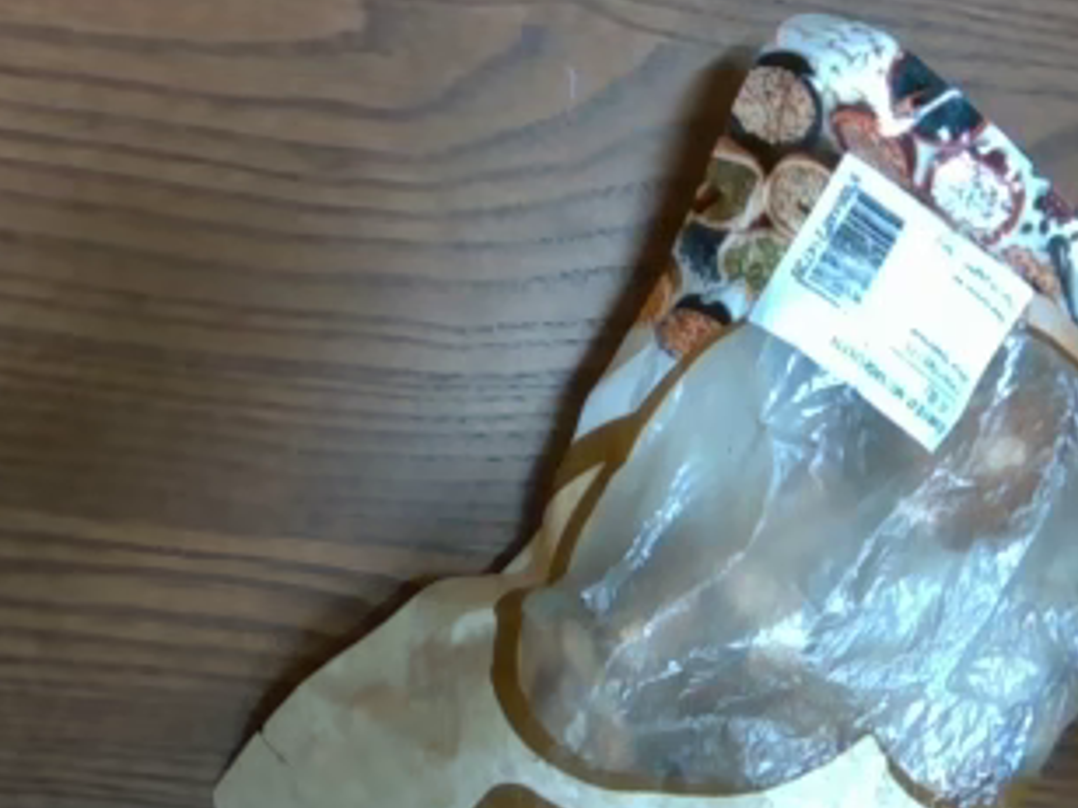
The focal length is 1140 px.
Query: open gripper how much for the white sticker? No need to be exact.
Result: 45 millimeters, roughly.
